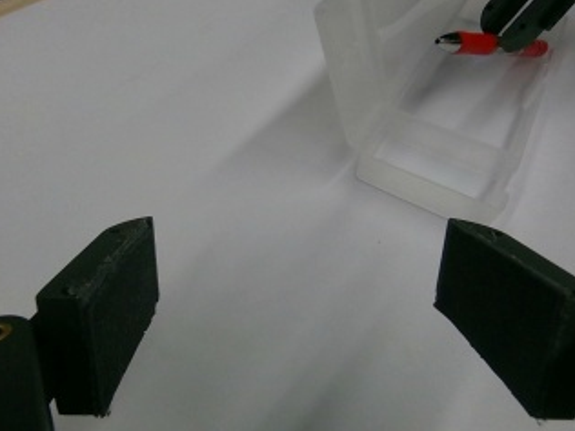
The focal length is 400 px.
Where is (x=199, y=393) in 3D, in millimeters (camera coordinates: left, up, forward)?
(35, -70, 153)

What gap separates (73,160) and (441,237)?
207 mm

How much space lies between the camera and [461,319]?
0.320ft

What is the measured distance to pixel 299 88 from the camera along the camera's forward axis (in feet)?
0.88

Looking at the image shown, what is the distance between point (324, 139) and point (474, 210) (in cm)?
9.1

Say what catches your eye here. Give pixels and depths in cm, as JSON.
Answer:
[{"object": "case", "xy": [444, 133], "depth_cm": 24.8}, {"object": "pen", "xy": [484, 40], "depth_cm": 23.6}]

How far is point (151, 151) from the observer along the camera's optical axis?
9.01 inches

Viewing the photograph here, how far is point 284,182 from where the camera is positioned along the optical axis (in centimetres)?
21.9

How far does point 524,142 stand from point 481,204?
0.06 m

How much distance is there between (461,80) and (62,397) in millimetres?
295

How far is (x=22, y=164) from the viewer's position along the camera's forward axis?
0.22m

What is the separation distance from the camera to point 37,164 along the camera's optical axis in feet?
0.72

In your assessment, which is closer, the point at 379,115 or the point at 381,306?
the point at 381,306

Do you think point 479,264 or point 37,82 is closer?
point 479,264

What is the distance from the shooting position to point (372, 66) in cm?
21.6

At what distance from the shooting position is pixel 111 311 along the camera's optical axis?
2.75 inches

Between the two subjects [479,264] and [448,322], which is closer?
[479,264]

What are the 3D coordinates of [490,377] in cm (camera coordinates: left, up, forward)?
(-8.1, -6.5, 16.2)
